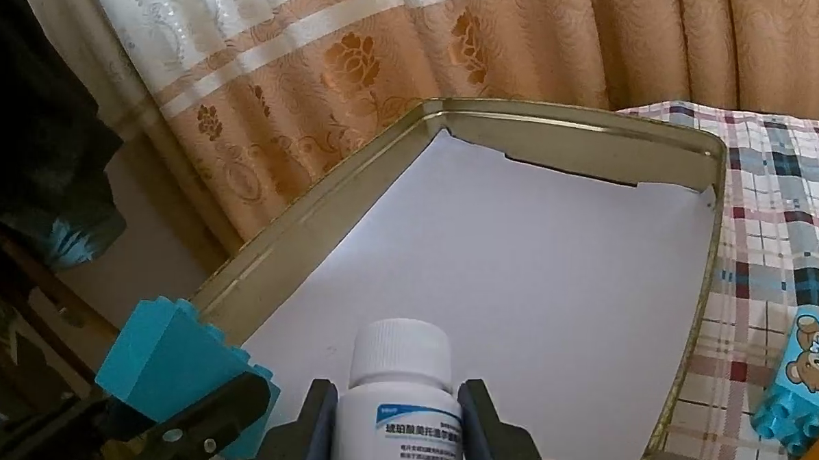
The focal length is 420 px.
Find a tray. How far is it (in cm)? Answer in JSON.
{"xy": [560, 132], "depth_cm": 22.8}
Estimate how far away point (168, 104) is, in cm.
72.8
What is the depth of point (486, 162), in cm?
26.6
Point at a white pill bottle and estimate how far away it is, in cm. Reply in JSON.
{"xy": [397, 441], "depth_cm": 9.4}
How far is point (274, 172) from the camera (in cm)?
81.1
